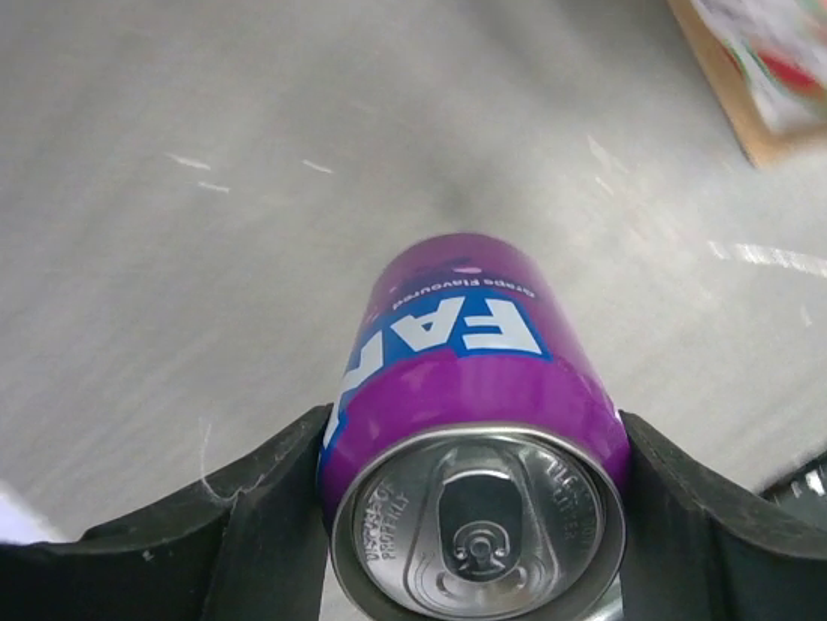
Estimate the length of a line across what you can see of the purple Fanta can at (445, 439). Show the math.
Actual span ≈ 5.7 cm
Endpoints: (325, 433), (627, 450)
Span in the image = √((627 - 325)² + (450 - 433)²) = 302 px
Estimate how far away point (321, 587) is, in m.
0.124
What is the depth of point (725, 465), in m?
0.328
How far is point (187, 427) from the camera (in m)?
0.346
